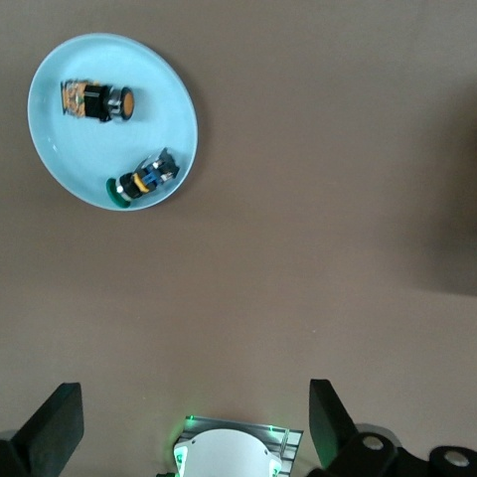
Q1. Tell the distance of the fingers tips to the light blue plate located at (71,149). Answer in mm. Roughly is fine.
A1. 362 millimeters

Q2. How far to the side of the end effector does the green-capped switch located at (143,181) lie in mm? Roughly is fine.
A2. 75 millimeters to the left

Q3. Looking at the image, does the orange switch located at (100,101) sit to the right of the end effector? (yes/no)
A3. no

